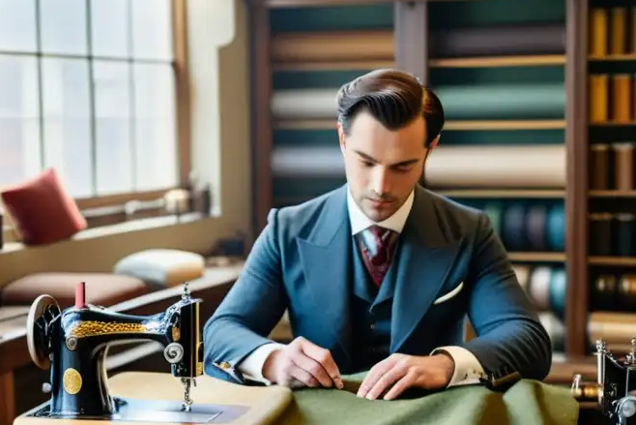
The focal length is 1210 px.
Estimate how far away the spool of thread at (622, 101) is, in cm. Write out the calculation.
Edges: (621, 74), (621, 123)
Actual size ≈ 22.0 cm
Apparent size = 123 − 74 = 49 px
Distance = focal length × actual size ÷ apparent size = 1210 × 22.0 ÷ 49 = 543.3 cm
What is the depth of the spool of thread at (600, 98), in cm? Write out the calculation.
Edges: (598, 74), (598, 123)
Actual size ≈ 22.2 cm
Apparent size = 123 − 74 = 49 px
Distance = focal length × actual size ÷ apparent size = 1210 × 22.2 ÷ 49 = 548.2 cm
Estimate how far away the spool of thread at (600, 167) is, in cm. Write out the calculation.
Edges: (600, 143), (600, 190)
Actual size ≈ 21.2 cm
Apparent size = 190 − 143 = 47 px
Distance = focal length × actual size ÷ apparent size = 1210 × 21.2 ÷ 47 = 545.8 cm
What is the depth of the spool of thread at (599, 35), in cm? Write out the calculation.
Edges: (599, 8), (598, 57)
Actual size ≈ 22.3 cm
Apparent size = √((599 − 598)² + (57 − 8)²) = 49 px
Distance = focal length × actual size ÷ apparent size = 1210 × 22.3 ÷ 49 = 550.7 cm
